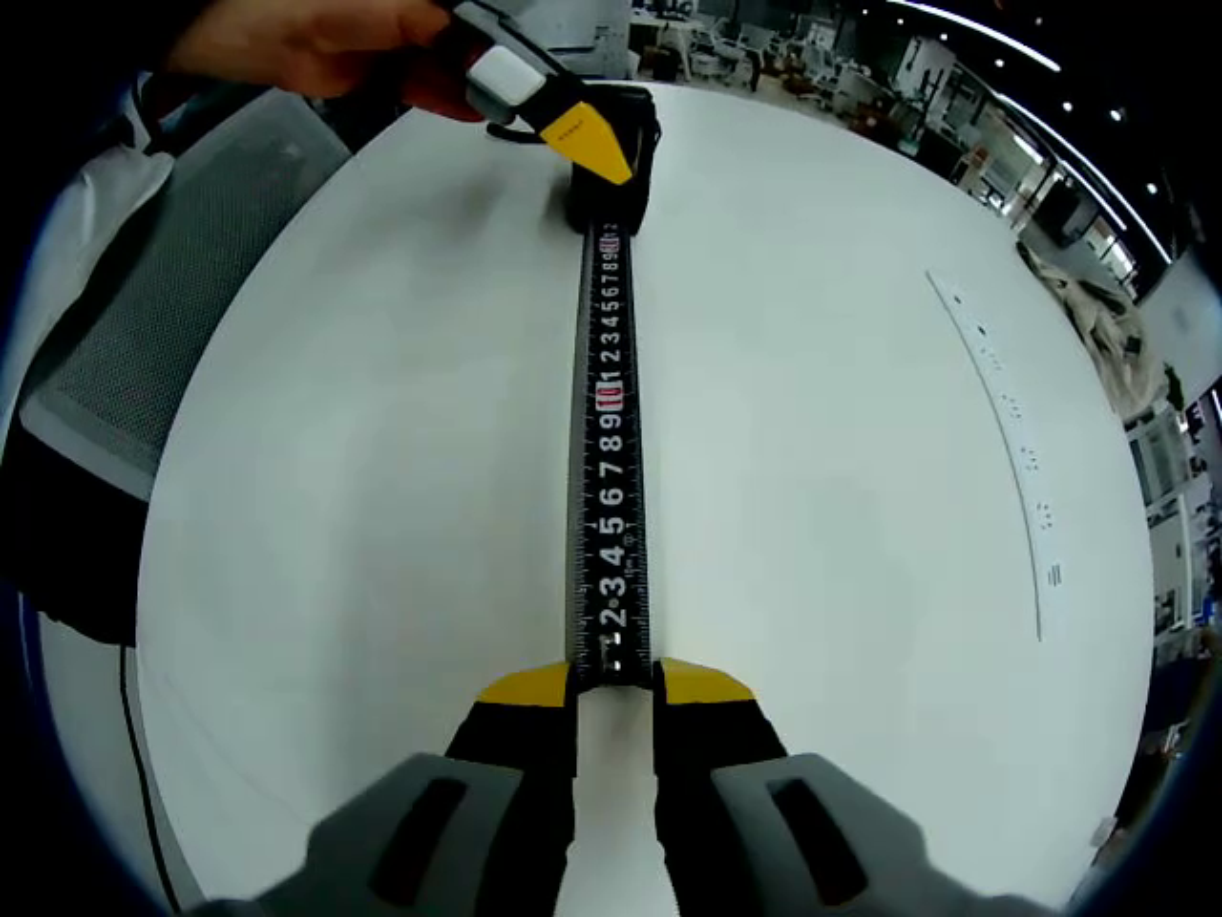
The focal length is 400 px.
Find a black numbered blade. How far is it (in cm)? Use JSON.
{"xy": [608, 577], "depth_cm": 12.2}
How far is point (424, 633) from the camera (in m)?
0.13
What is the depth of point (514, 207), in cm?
21.9
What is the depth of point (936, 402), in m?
0.18
